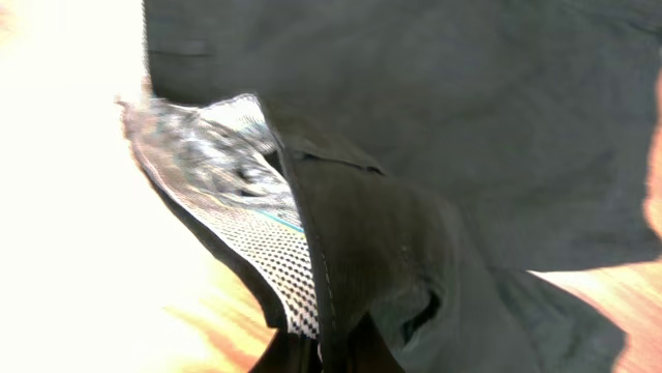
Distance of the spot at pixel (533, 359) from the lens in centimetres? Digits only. 32
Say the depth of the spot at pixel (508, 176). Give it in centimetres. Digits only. 33
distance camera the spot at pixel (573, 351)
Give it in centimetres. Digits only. 33
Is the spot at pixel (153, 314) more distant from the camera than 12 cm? Yes
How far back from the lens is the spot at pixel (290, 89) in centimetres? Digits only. 29
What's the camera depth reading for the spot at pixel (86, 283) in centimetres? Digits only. 27
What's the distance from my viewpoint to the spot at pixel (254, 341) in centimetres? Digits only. 30
